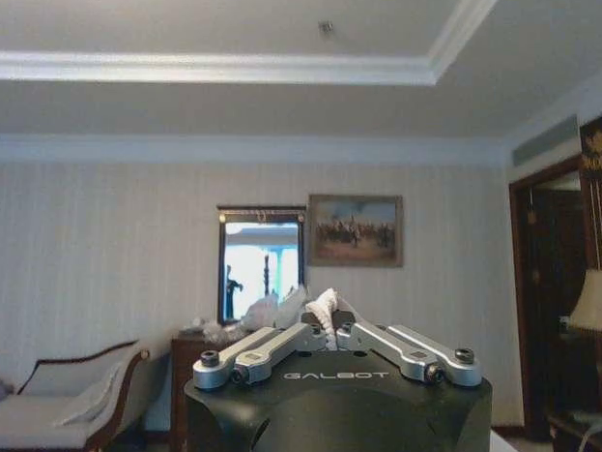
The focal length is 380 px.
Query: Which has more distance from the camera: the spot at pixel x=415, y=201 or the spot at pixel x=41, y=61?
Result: The spot at pixel x=415, y=201.
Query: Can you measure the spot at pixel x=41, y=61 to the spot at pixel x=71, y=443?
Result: 2.33m.
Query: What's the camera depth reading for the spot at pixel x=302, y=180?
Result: 3.33m.
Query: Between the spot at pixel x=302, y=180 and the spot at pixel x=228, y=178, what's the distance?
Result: 0.65m.
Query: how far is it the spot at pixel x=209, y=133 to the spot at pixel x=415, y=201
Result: 1.88m.
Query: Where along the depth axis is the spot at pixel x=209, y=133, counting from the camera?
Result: 3.25m.
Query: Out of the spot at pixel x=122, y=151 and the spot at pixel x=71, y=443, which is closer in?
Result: The spot at pixel x=71, y=443.
